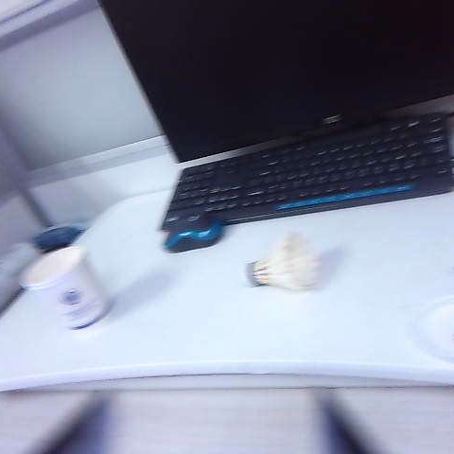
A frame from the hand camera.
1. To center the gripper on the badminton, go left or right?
right
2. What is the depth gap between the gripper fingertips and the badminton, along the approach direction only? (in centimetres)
about 30.1cm
